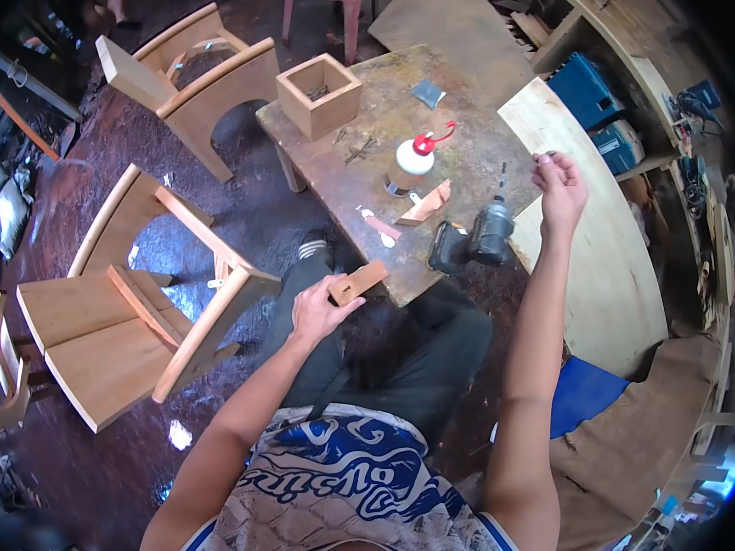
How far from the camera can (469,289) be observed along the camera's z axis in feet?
3.919

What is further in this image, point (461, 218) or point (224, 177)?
point (224, 177)

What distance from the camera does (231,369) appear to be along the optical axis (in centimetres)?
103.3

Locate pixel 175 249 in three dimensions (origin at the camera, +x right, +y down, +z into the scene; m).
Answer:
(-0.849, -0.127, 1.043)

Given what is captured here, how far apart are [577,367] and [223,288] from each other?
164.2 cm

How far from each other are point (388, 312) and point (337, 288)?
669 mm

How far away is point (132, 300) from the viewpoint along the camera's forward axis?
592 mm

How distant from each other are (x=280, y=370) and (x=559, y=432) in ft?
4.115

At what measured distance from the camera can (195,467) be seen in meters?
0.244

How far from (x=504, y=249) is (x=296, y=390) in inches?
17.78

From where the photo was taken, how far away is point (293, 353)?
0.451 meters

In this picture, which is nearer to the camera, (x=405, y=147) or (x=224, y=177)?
(x=405, y=147)

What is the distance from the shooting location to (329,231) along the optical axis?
1120 mm

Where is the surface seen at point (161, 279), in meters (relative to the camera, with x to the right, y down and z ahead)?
(-0.903, 0.008, 1.002)

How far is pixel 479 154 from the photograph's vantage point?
66.5 cm

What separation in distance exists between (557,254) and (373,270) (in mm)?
351

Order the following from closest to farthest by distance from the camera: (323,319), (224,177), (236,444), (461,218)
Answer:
1. (236,444)
2. (323,319)
3. (461,218)
4. (224,177)

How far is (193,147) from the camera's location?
754mm

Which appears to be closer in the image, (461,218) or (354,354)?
(461,218)

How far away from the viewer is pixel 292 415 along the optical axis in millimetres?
475

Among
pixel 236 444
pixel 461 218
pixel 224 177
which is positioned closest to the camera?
pixel 236 444

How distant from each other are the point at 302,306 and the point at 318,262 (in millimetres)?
135

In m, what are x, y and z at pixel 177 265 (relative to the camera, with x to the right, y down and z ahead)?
(-0.836, -0.054, 1.043)
